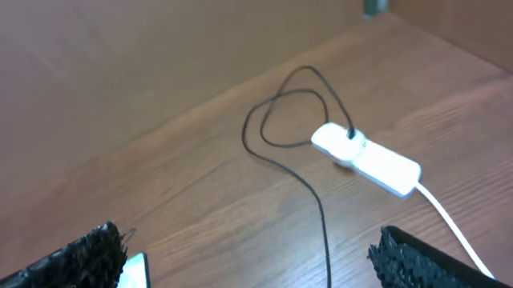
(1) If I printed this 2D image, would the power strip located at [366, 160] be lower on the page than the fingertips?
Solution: No.
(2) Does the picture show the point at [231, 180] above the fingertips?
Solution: Yes.
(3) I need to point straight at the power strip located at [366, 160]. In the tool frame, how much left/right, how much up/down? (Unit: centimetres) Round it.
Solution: 20 cm to the right, 16 cm down.
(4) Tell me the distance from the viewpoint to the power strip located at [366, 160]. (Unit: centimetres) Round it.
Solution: 48 cm.
